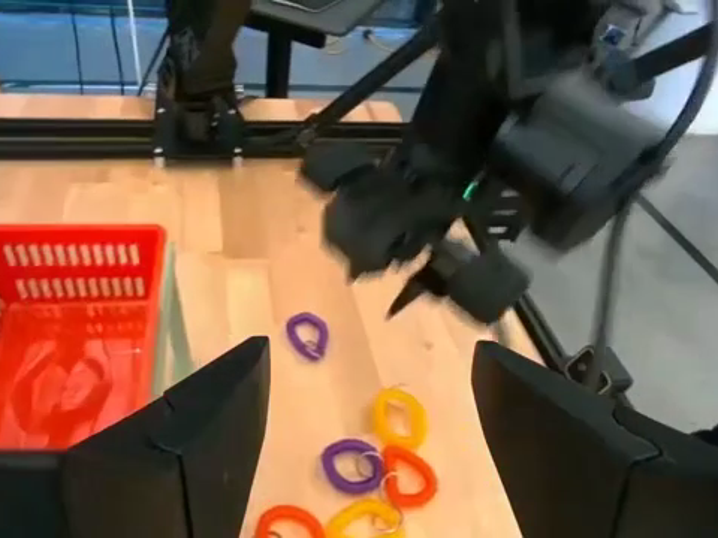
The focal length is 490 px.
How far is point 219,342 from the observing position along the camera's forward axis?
1.640 feet

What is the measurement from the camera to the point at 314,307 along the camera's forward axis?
559 millimetres

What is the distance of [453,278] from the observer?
0.350 meters

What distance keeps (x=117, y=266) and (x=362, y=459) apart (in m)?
0.274

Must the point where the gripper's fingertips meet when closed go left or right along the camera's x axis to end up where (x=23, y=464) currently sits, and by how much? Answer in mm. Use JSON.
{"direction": "left", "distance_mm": 27}

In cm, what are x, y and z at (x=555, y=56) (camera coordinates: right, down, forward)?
(10.4, -11.4, 26.6)

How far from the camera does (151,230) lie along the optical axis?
0.948 feet

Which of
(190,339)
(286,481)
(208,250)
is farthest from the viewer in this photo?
(208,250)

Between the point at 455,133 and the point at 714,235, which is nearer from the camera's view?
the point at 455,133

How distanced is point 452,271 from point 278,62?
1.313 meters

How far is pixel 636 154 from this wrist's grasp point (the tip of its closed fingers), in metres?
0.211

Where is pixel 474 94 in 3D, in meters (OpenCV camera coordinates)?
(0.066, -0.100, 0.284)

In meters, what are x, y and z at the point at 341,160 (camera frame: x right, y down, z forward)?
(-0.015, -0.087, 0.392)

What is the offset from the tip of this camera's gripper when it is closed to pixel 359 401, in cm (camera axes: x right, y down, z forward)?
(-0.2, 11.2, 37.4)

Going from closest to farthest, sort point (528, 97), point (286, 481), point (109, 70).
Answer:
point (528, 97), point (286, 481), point (109, 70)

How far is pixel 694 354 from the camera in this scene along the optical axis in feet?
6.480

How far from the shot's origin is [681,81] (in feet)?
10.553

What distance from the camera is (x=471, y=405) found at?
50.6 centimetres

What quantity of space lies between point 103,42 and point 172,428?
10.632 feet

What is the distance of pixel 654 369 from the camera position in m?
1.876

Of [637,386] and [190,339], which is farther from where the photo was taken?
[637,386]

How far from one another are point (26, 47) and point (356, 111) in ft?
8.374

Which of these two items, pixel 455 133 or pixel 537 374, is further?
pixel 455 133

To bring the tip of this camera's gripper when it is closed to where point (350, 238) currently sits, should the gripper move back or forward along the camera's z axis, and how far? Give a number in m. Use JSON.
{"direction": "forward", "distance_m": 0.211}

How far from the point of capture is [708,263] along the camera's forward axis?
2.422 m

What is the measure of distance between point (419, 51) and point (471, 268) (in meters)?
0.472

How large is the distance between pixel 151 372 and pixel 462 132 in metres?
0.226
